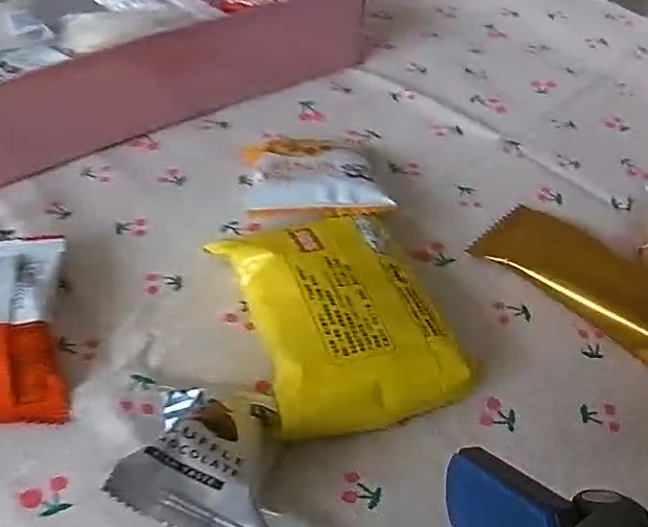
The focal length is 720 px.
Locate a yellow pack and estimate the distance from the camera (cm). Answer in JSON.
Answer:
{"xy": [346, 328], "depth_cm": 19.4}

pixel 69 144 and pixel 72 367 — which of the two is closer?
pixel 72 367

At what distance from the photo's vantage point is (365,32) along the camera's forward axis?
0.39 metres

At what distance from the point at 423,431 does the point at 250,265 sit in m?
0.07

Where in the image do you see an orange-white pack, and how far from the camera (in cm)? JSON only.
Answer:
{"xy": [312, 173], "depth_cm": 25.0}

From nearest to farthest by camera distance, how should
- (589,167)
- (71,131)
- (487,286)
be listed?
(487,286)
(71,131)
(589,167)

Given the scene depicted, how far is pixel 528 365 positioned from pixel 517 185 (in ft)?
0.31

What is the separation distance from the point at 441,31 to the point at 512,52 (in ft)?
0.14

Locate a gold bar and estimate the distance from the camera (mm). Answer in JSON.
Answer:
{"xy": [606, 295], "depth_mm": 223}

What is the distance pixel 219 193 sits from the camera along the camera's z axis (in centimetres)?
27.1

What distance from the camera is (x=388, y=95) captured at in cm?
33.5

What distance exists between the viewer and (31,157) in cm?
26.7

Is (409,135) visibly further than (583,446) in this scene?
Yes

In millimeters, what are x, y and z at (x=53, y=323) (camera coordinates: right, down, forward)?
(-84, 19, 211)

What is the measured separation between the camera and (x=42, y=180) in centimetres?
27.1

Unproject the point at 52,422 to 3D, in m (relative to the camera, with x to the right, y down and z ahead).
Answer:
(-0.073, 0.044, 0.182)

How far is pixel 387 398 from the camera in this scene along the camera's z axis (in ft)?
0.61

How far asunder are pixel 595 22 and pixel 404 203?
23.1cm

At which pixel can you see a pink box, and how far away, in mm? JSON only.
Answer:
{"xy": [125, 107], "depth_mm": 284}

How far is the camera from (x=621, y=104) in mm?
346

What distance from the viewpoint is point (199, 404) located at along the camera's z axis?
0.16m

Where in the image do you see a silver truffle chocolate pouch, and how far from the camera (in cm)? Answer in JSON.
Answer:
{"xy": [198, 477], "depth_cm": 14.9}
